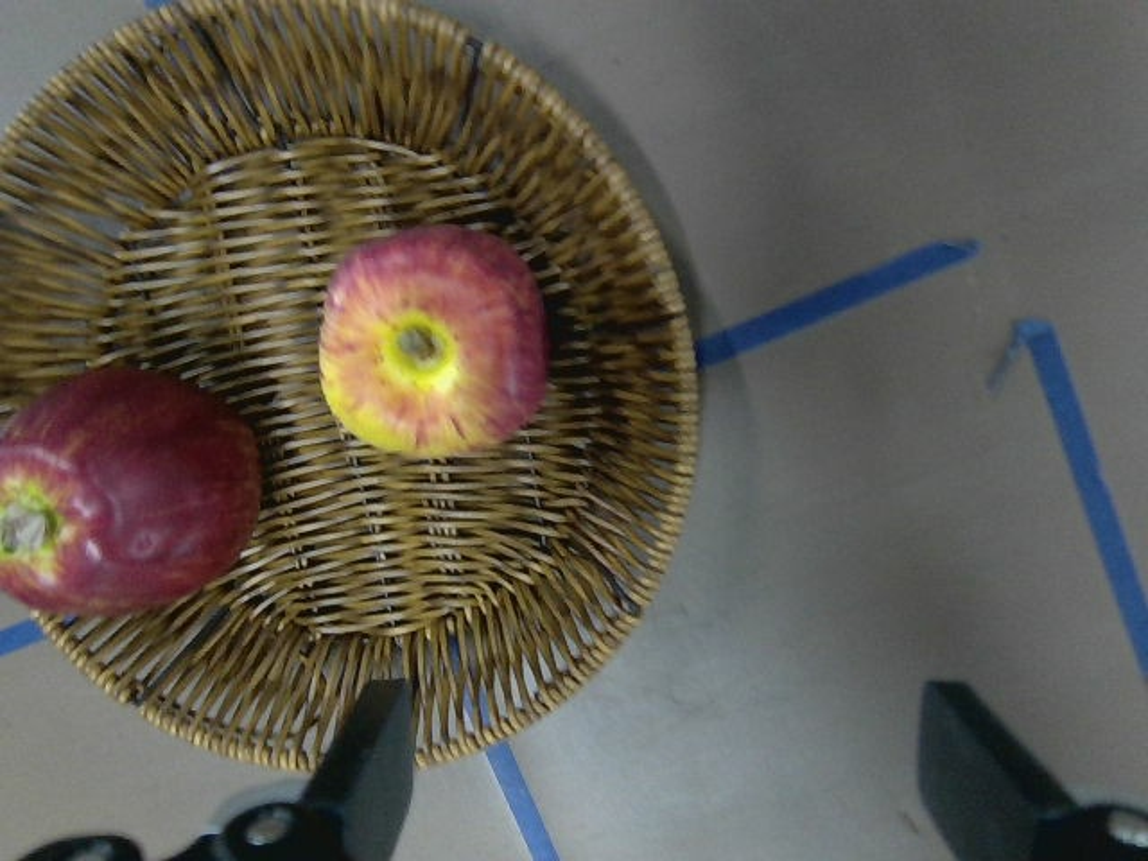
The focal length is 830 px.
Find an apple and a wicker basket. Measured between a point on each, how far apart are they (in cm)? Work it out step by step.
Apple: at (433, 336), depth ≈ 22.2 cm
Wicker basket: at (192, 174), depth ≈ 26.0 cm
Gap in the image plane ≈ 9.9 cm
Depth gap = 26.0 - 22.2 = 3.8 cm
Total distance = √(gap in the image plane² + depth gap²) = √(9.9² + 3.8²) = 10.6 cm
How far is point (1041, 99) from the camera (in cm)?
24.2
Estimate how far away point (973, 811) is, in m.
0.124
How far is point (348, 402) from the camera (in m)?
0.233
